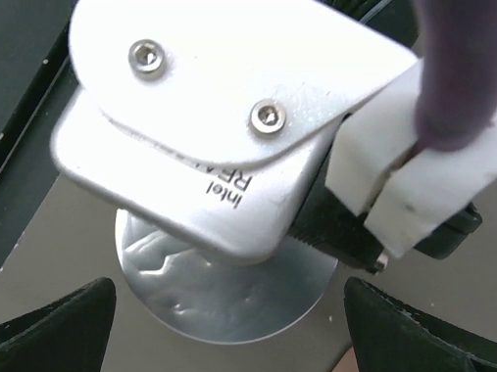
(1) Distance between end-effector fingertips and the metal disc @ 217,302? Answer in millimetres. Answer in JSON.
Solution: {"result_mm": 7}
